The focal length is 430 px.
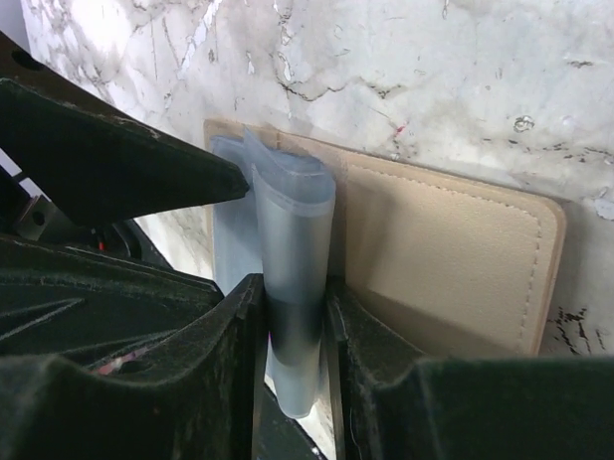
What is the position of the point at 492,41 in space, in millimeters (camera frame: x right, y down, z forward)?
(39, -40, 90)

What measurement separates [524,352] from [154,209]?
0.132 m

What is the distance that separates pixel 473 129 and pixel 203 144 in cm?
14.2

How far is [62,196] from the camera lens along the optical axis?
161mm

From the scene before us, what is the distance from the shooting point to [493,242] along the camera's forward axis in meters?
0.097

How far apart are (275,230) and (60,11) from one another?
363mm

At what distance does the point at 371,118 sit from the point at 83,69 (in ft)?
1.051

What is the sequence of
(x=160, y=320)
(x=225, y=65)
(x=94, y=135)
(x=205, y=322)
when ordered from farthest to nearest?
(x=225, y=65)
(x=94, y=135)
(x=160, y=320)
(x=205, y=322)

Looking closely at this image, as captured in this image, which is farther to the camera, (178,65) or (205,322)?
(178,65)

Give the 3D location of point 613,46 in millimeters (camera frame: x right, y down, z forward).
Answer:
(53, -32, 74)

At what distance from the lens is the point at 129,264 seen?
0.113 meters

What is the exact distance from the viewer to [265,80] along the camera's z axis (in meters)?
0.157

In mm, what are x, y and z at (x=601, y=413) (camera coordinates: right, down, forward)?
(21, 13, 30)

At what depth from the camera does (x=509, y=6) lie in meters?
0.085

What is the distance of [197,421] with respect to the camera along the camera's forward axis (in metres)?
0.066

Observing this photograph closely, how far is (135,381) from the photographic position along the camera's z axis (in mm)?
62

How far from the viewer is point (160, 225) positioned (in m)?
0.290

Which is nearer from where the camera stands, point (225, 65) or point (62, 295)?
point (62, 295)

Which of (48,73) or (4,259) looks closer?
(4,259)

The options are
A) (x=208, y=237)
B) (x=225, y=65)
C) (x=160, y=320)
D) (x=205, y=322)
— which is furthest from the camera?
(x=208, y=237)

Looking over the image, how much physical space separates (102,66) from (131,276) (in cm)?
25.5

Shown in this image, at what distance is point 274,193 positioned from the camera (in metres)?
0.128
